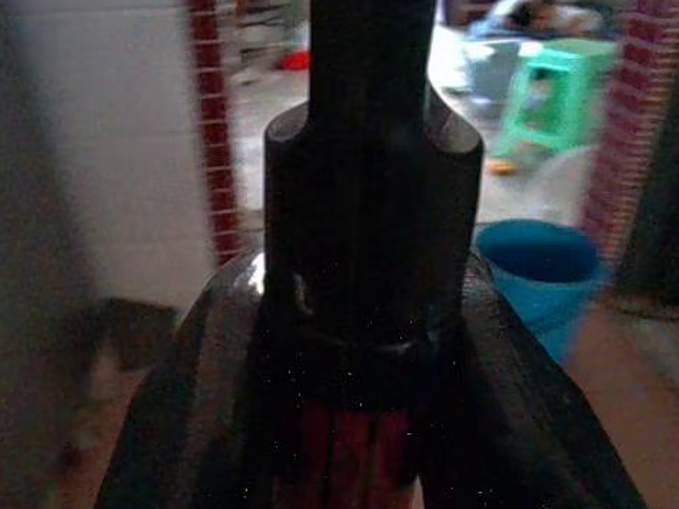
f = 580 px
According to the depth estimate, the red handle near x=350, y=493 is 7.4 cm from the camera.
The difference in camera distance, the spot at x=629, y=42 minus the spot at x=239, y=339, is 114.2 cm.
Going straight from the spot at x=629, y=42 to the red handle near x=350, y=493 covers 135.6 cm.
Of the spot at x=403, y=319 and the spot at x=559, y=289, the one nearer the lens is the spot at x=403, y=319.
